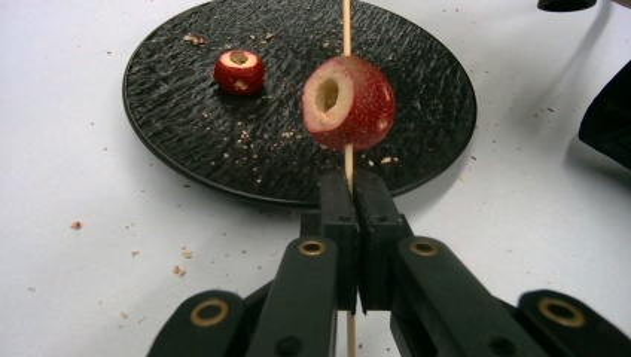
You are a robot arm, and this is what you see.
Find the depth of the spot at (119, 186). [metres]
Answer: 0.161 m
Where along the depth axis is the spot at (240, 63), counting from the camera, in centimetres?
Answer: 19.8 cm
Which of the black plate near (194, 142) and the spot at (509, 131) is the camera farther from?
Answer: The spot at (509, 131)
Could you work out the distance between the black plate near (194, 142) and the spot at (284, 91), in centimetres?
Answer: 7.1 cm
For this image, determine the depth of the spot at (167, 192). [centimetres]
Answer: 16.1 cm
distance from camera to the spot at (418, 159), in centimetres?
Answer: 16.3 cm
